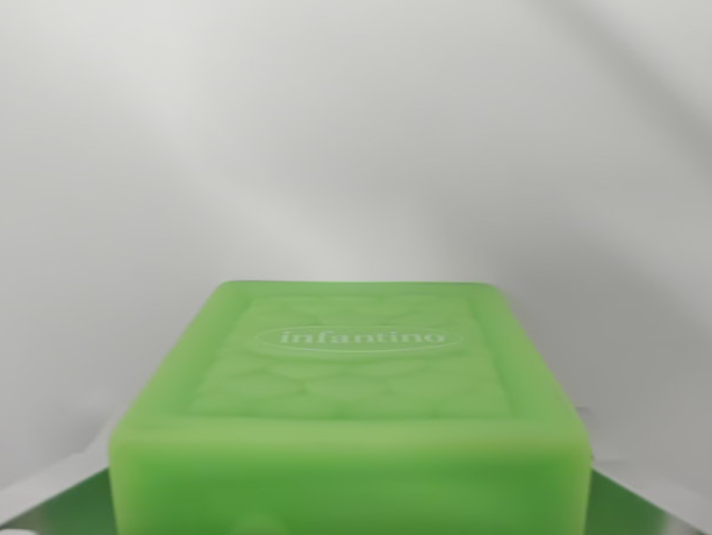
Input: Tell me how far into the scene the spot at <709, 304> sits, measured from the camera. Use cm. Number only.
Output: 10.8
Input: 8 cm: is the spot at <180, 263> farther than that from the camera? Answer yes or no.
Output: yes
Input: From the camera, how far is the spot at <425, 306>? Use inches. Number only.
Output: 3.9
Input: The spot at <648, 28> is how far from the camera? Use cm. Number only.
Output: 9.5
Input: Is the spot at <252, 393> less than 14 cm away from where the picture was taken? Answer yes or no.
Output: yes
